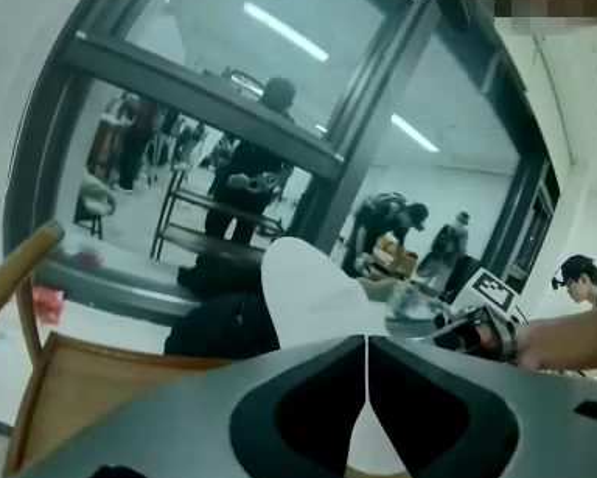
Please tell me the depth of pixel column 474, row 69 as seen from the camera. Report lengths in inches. Roughly 35.0 in
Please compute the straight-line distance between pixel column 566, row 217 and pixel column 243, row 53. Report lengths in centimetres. Roughly 304.2 cm
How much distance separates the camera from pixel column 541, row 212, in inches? Roughly 60.7 in
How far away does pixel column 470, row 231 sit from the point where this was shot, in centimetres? Roughly 133.5 cm
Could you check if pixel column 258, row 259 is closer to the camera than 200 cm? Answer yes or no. Yes
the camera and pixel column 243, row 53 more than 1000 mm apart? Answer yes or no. No
